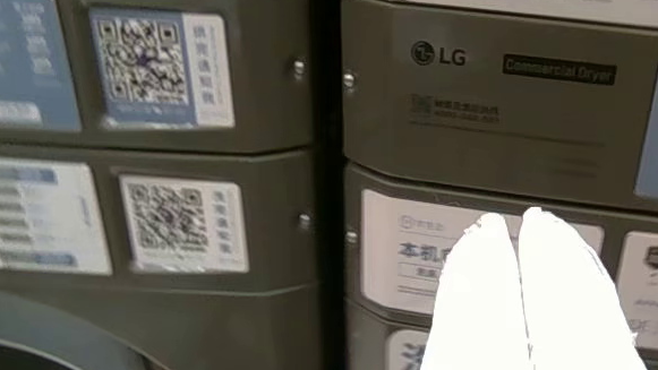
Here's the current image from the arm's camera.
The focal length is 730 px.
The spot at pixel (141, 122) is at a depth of 24.7 inches.
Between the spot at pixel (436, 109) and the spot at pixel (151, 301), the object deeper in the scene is the spot at pixel (151, 301).
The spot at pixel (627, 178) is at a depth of 20.2 inches.
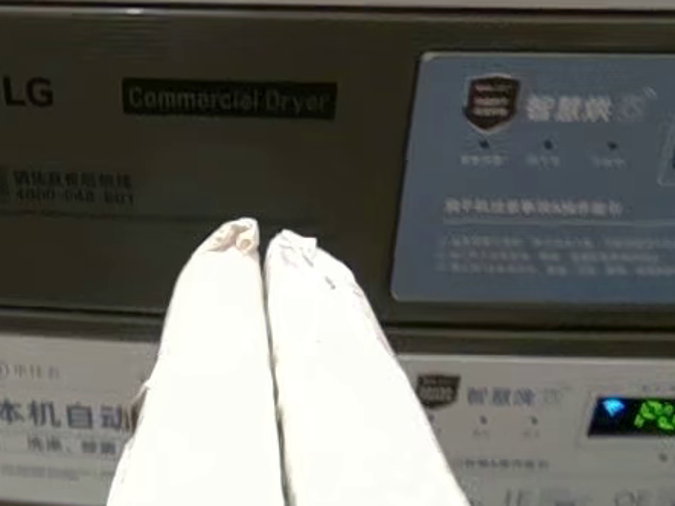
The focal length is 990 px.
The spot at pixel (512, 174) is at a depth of 15.5 inches.
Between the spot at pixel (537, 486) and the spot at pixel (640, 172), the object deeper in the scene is the spot at pixel (537, 486).
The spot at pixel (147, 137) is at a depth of 14.8 inches.
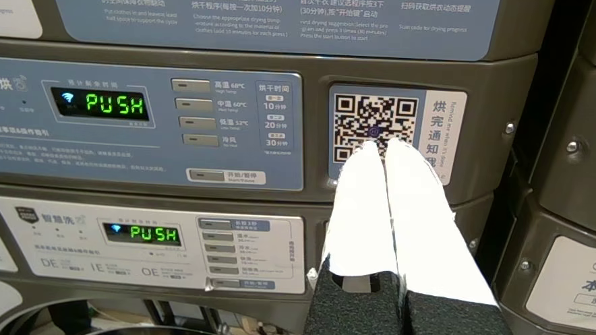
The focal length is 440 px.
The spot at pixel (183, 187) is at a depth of 15.1 inches.
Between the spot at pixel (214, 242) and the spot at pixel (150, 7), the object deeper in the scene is the spot at pixel (214, 242).
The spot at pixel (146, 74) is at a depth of 12.8 inches.
